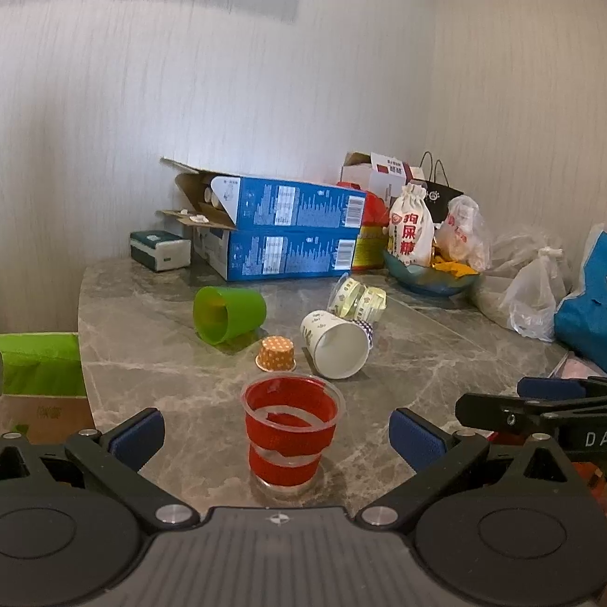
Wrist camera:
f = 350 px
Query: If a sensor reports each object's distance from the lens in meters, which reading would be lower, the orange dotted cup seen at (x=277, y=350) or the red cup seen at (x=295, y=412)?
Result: The red cup
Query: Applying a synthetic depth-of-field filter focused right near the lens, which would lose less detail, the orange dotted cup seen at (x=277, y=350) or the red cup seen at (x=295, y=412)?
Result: The red cup
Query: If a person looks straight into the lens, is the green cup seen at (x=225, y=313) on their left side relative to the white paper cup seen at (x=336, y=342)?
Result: No
